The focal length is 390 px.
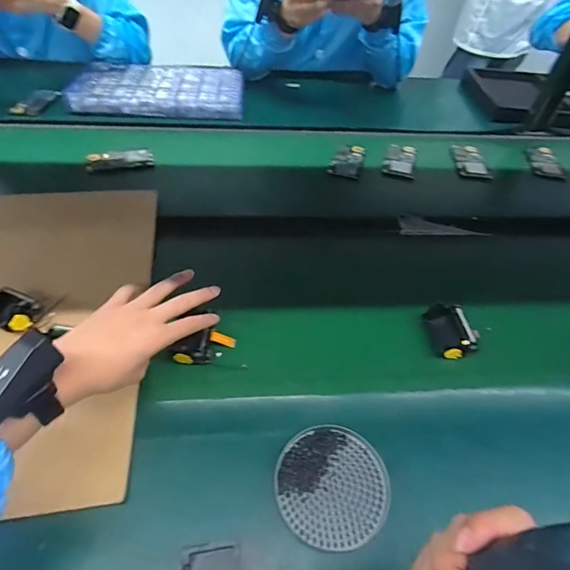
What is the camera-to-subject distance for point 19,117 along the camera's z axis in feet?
2.86

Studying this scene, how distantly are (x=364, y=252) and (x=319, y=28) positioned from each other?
64.5cm

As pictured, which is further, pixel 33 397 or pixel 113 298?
pixel 113 298

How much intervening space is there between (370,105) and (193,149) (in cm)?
54.6

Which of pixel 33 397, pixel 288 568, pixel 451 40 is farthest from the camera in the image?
pixel 451 40

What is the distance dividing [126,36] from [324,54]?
0.50 metres

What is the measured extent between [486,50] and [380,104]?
1097 millimetres

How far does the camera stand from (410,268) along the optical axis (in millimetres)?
720

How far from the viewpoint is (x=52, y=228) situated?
656 mm

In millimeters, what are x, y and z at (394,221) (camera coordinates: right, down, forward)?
(198, -114, 713)

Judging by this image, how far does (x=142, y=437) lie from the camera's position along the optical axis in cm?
43.2

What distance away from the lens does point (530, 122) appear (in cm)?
95.4

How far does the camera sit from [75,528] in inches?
15.07

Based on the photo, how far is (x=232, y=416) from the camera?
0.46 metres

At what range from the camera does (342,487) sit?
40.7cm

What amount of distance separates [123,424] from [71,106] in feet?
2.47

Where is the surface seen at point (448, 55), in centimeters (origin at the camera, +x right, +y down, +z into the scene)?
(79.1, -111.5, 191.2)

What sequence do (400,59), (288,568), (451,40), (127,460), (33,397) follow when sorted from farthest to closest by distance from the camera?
(451,40) > (400,59) > (127,460) > (288,568) > (33,397)

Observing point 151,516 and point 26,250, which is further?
point 26,250

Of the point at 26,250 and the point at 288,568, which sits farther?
the point at 26,250

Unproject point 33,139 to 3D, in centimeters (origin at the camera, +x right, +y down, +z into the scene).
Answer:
(-57.6, -33.4, 90.3)

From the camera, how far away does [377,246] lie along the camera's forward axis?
0.73 m

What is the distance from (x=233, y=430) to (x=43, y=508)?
0.19 metres
